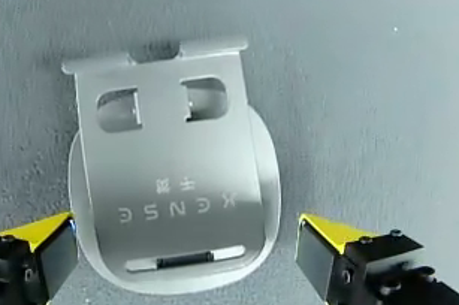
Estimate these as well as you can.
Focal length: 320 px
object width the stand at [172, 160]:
8.4 centimeters.
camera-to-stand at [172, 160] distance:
10.3 centimeters.
